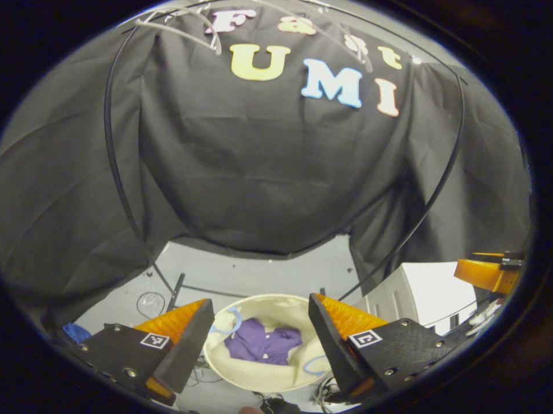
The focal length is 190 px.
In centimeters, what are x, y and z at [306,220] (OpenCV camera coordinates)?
(18.7, 9.4, 111.9)

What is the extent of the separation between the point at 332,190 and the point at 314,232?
33.9 cm

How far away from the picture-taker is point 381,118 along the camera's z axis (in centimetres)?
86.1

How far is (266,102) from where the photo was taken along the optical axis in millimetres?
785

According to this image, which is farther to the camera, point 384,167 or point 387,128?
point 384,167

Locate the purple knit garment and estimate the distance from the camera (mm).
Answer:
[263, 344], 520 mm

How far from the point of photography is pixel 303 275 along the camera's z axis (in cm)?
102.7

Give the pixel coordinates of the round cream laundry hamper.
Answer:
(284, 376)

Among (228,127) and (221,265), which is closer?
(228,127)

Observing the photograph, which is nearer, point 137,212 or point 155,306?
point 155,306

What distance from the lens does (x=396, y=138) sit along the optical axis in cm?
92.6

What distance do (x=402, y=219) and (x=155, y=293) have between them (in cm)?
155.3

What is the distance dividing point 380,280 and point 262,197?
103.7 cm

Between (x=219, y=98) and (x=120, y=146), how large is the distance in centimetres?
57.0

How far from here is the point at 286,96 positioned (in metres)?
0.781

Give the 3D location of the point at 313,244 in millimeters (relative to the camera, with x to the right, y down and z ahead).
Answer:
(256, 288, 1226)

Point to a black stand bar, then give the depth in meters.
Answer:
(175, 284), 0.784 meters

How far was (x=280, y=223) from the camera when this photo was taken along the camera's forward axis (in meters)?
1.104

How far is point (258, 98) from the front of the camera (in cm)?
76.9

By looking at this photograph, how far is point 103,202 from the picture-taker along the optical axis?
0.573 m
